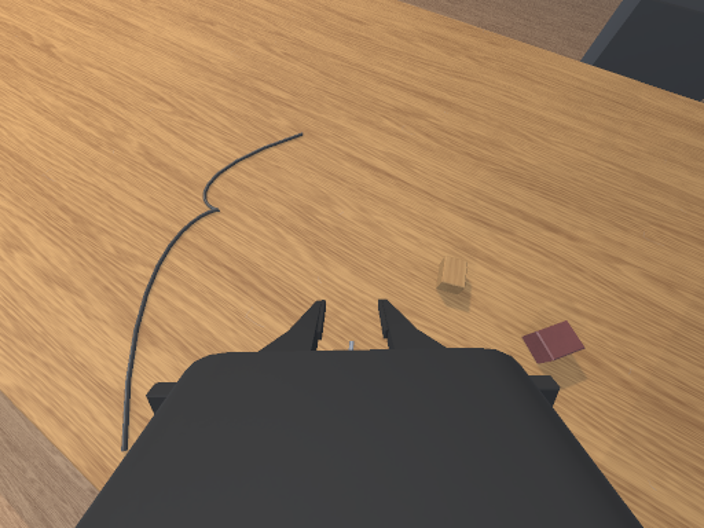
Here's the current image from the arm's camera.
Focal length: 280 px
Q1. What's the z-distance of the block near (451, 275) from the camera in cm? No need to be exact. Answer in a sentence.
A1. The block near (451, 275) sits about 28 cm away.

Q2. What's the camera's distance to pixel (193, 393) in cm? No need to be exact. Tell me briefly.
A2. Maybe 7 cm.

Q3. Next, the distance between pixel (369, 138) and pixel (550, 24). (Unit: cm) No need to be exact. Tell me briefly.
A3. ~256 cm

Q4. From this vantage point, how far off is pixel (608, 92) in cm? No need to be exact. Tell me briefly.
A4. 46 cm.

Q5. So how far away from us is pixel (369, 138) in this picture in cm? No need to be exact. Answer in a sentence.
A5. The depth is 40 cm.

